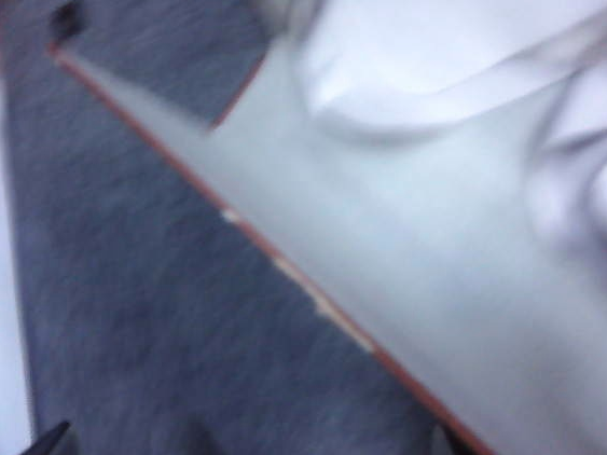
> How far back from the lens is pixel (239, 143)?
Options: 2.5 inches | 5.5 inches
5.5 inches
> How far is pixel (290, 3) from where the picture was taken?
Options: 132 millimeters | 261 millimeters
132 millimeters
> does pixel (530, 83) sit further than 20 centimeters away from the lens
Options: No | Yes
No
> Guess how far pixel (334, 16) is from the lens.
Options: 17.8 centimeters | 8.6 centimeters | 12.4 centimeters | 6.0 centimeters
12.4 centimeters
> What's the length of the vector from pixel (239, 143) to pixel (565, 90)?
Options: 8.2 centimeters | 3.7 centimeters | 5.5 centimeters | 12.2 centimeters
8.2 centimeters
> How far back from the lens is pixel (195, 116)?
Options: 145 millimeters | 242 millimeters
145 millimeters
